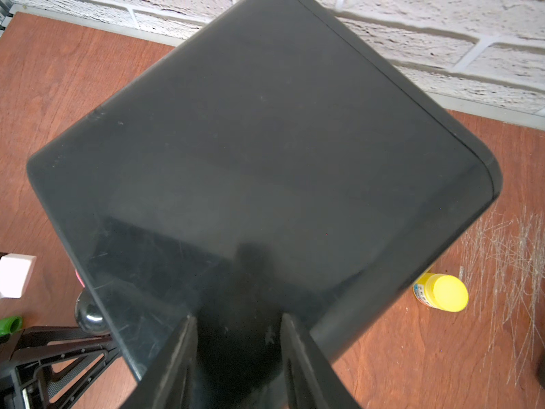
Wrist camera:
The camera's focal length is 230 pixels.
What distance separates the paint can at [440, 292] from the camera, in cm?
26.0 centimeters
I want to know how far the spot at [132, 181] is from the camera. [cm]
11.6 centimeters
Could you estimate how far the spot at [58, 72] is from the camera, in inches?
12.8 inches
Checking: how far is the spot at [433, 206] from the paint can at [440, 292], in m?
0.185 meters
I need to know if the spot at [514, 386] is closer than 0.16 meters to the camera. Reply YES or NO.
NO
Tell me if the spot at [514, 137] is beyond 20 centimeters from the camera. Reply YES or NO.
YES
